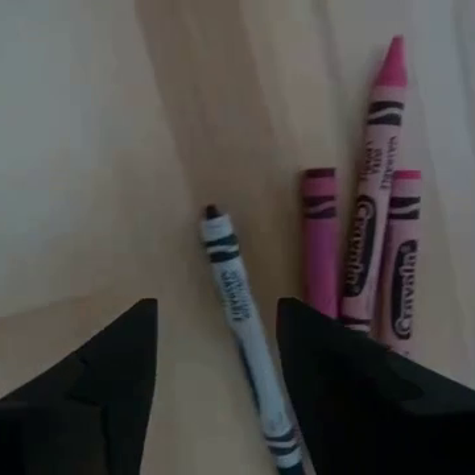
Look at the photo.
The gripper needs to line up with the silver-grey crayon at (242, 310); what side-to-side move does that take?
7 mm to the right

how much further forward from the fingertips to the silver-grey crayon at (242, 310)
10 mm

